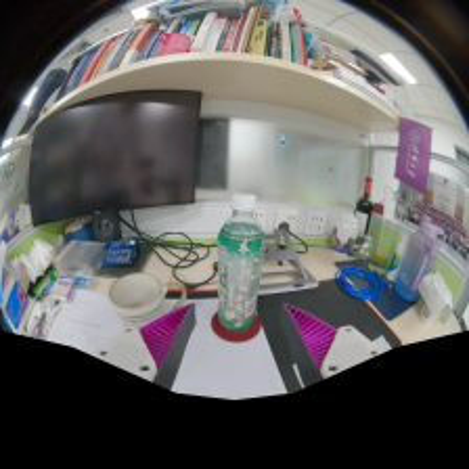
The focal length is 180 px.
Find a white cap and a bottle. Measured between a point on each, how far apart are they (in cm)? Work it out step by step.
White cap: at (246, 202), depth ≈ 20.8 cm
Bottle: at (241, 239), depth ≈ 20.6 cm
Gap across the image ≈ 4.3 cm
Depth gap = 20.8 - 20.6 = 0.2 cm
Total distance = √(gap across the image² + depth gap²) = √(4.3² + 0.2²) = 4.3 cm
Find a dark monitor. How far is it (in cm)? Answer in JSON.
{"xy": [139, 149], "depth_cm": 36.8}
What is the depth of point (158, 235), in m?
0.555
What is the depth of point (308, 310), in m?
0.326
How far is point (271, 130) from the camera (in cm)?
50.4
